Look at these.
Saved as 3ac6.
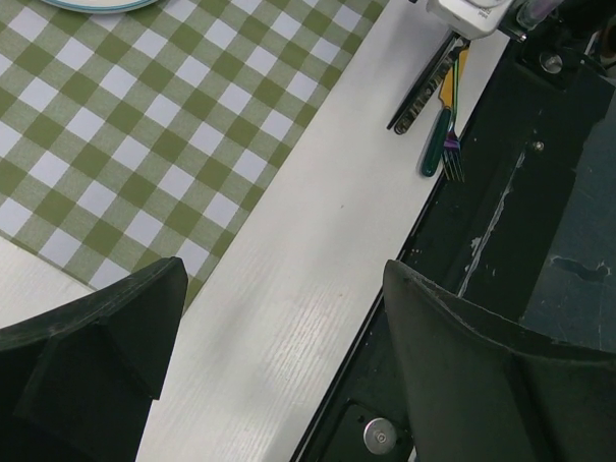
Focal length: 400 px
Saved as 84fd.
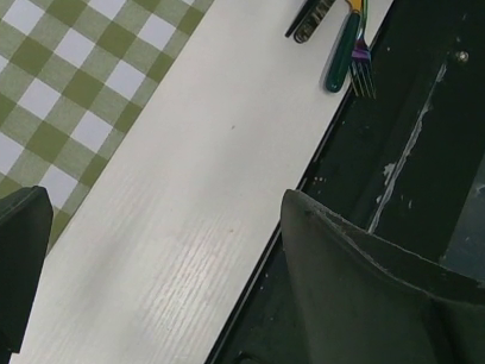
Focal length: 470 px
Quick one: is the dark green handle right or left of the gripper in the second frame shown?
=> Right
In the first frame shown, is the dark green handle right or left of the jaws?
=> Right
